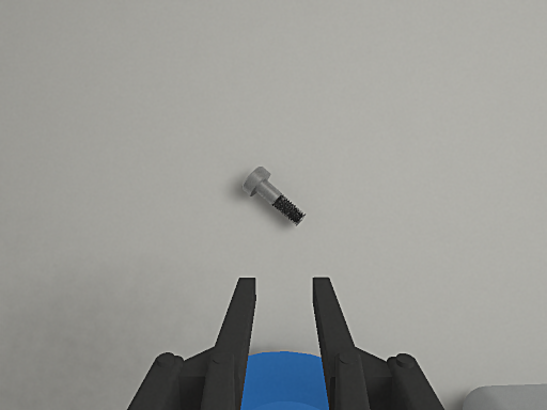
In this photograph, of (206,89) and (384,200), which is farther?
(206,89)

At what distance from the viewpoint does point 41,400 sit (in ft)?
1.065

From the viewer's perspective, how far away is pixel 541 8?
289 millimetres

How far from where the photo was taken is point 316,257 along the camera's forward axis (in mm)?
302

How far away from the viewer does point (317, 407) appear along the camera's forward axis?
0.292 m

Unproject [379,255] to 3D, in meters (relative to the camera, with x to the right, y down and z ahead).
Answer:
(0.079, 0.038, 0.296)

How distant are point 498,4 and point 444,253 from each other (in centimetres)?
18.6

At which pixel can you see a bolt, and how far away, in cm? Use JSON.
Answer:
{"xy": [271, 194], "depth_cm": 29.1}

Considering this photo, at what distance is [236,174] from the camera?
31.2 cm

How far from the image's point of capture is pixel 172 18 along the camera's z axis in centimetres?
32.5

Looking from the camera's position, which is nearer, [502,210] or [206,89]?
[502,210]

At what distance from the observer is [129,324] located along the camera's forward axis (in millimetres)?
318

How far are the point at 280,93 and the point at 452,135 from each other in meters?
0.132

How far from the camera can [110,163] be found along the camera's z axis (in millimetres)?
326

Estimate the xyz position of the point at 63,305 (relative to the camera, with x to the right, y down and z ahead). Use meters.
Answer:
(-0.171, 0.082, 0.326)

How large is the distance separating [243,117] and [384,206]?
128mm

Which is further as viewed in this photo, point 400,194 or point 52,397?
point 52,397

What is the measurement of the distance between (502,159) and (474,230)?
0.179 ft
